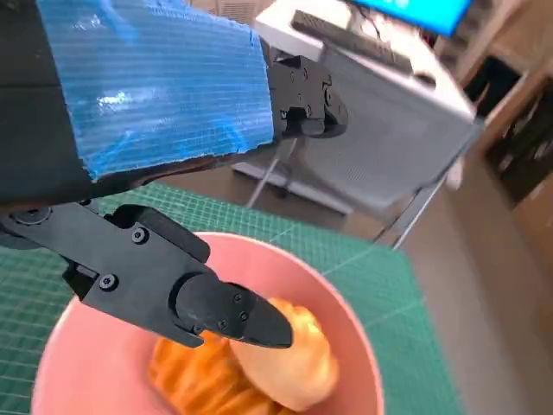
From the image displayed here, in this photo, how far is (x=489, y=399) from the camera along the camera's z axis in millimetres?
1216

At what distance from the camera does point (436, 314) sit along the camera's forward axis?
1.438 metres

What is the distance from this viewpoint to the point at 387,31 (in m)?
1.398

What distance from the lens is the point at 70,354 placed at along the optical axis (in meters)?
0.176

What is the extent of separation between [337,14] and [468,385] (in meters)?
1.454

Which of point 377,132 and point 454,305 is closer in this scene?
point 377,132

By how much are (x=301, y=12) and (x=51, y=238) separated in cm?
113.7

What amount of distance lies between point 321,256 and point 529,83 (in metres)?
3.257

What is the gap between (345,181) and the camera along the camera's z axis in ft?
3.447

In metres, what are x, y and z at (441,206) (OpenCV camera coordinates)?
(1.059, -0.022, 2.153)

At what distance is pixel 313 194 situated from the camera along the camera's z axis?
161.0 centimetres

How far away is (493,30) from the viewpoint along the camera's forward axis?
3.518 meters

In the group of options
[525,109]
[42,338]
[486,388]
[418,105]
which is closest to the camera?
[42,338]

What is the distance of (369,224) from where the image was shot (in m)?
1.678

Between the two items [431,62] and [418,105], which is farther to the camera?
[431,62]

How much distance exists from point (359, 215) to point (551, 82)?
212.5 cm

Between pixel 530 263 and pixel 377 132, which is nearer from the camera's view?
pixel 377 132

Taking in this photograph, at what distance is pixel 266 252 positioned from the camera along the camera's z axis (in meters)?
0.281

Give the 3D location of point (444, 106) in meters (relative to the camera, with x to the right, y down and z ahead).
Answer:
(0.416, -0.252, 0.826)

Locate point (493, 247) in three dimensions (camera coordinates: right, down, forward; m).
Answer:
(1.330, 0.232, 2.044)

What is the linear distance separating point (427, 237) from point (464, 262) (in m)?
0.229

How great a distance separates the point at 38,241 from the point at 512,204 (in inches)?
120.03

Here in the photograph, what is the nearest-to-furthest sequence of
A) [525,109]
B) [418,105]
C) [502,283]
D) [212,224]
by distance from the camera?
[212,224] → [418,105] → [502,283] → [525,109]
